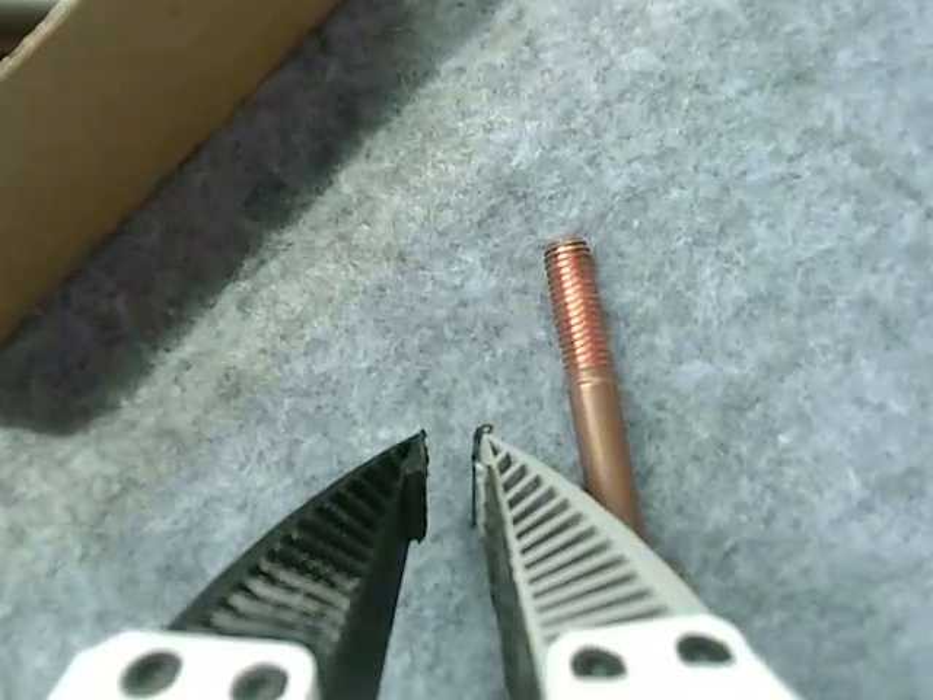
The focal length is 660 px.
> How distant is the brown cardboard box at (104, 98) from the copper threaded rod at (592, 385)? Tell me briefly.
About 0.100 metres.
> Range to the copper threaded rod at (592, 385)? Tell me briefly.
Looks like 0.128 metres.
